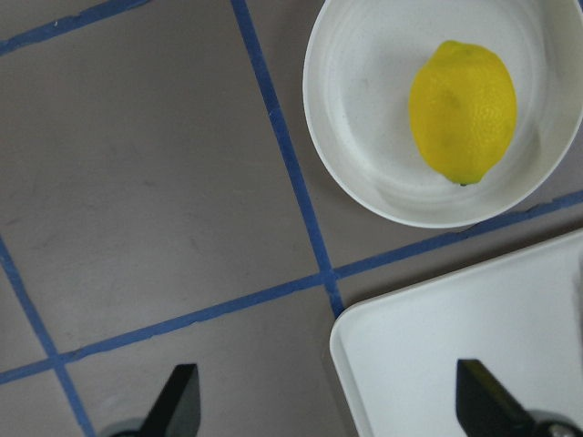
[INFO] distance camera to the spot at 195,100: 31.3 cm.
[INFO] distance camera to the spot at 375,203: 31.0 cm.
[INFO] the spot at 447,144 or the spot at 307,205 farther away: The spot at 307,205.
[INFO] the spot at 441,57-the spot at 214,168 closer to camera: The spot at 441,57.
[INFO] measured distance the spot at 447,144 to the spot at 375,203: 6.7 cm.
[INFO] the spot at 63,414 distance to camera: 36.5 cm.
